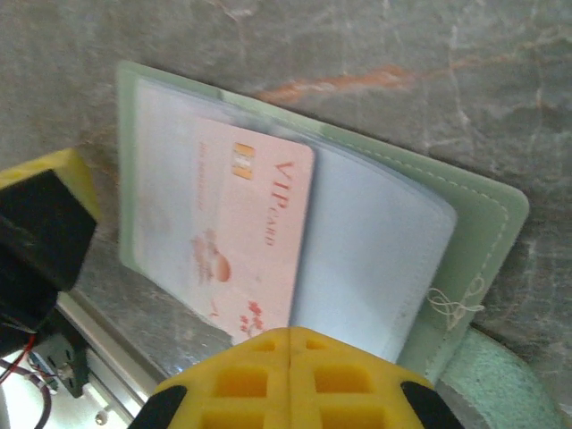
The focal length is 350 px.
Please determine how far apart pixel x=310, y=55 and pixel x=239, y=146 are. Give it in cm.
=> 3.8 centimeters
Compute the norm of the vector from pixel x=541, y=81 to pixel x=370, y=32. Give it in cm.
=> 4.3 centimeters
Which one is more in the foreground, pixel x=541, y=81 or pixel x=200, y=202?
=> Pixel x=541, y=81
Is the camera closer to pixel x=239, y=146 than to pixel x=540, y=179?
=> No
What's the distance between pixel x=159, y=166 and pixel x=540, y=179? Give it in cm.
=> 13.7 centimeters
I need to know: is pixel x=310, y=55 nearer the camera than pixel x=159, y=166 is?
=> Yes
